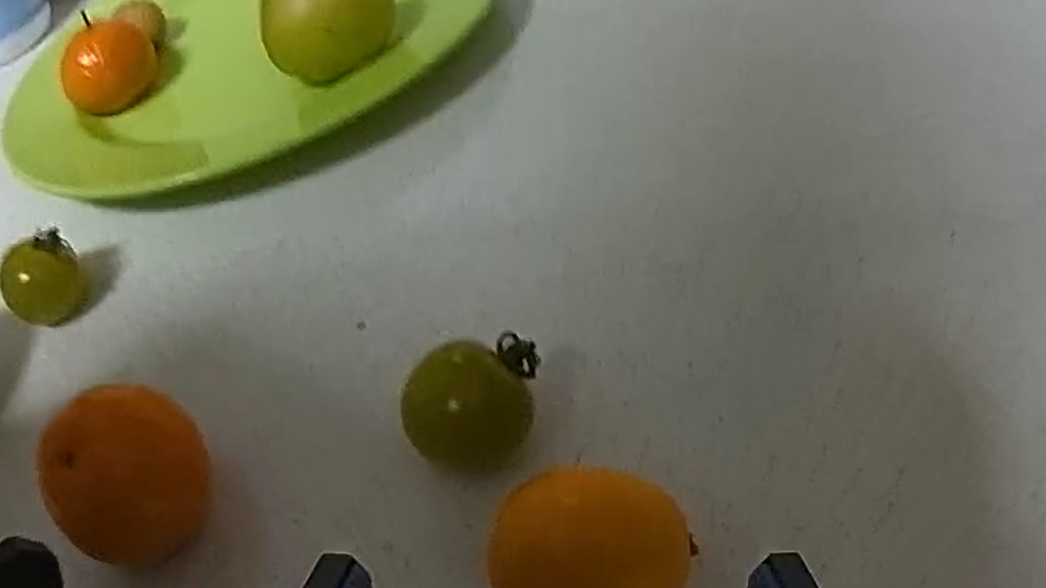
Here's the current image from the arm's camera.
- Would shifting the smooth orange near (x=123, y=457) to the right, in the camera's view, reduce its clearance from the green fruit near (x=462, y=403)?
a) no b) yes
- b) yes
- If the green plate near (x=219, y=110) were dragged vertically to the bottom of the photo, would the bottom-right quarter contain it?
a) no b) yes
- a) no
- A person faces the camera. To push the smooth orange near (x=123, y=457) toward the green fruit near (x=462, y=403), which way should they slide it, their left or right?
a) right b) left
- b) left
